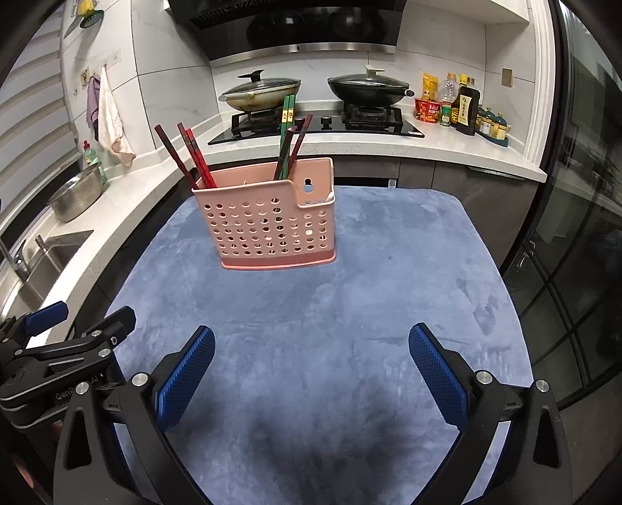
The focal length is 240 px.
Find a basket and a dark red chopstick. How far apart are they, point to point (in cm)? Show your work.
Basket: pixel (264, 223), depth ≈ 31.2 cm
Dark red chopstick: pixel (158, 127), depth ≈ 21.4 cm
Gap in the image plane ≈ 16.6 cm
Depth gap = 31.2 - 21.4 = 9.8 cm
Straight-line distance = sqrt(gap in the image plane^2 + depth gap^2) = sqrt(16.6^2 + 9.8^2) = 19.3 cm
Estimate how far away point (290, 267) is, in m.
0.371
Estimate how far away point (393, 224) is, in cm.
43.0
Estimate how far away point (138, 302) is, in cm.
33.7
